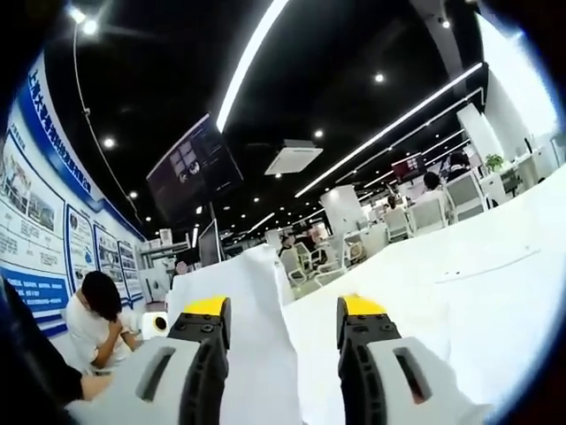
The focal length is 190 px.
Out of point (210, 68) and point (240, 227), closest to the camera is point (210, 68).
Looking through the camera, point (304, 223) is about 5.3 metres away.
Of point (285, 121) and point (375, 247), the camera is closer to point (285, 121).
Compared with point (295, 302), point (286, 258) is farther from the lens by 2.3 metres.
